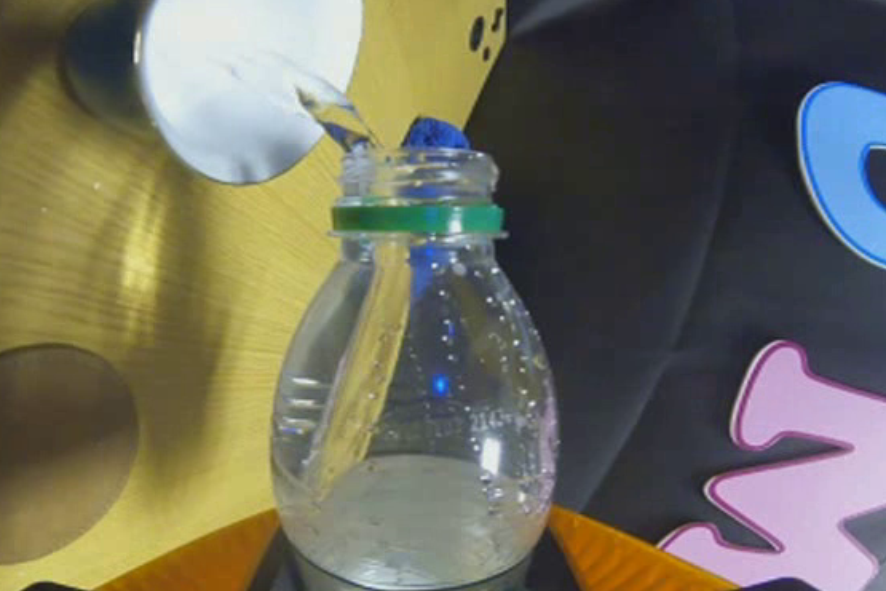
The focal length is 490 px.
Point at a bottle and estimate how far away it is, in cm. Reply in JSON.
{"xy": [414, 443], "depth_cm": 9.2}
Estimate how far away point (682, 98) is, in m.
0.422
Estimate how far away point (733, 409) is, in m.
0.368
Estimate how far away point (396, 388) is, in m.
0.091
